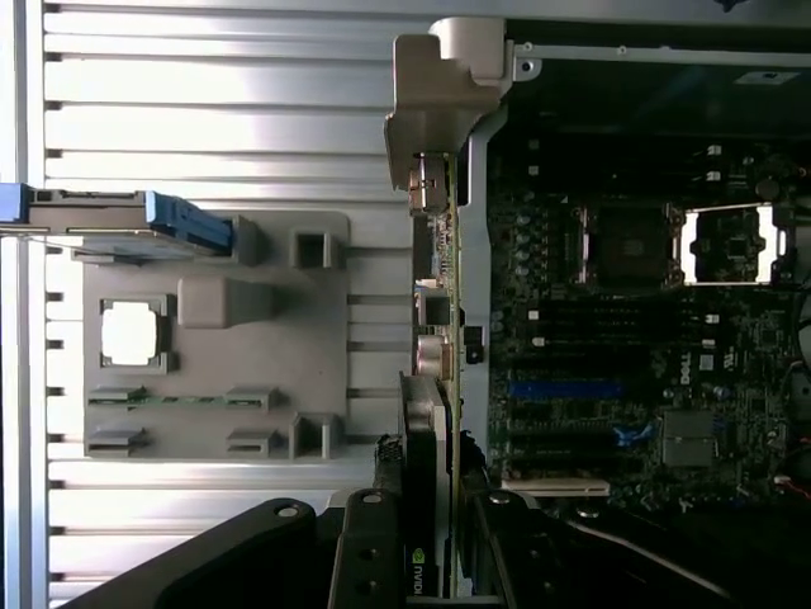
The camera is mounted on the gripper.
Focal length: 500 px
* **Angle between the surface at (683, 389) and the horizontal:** 3 deg
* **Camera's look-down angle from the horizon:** 89 deg
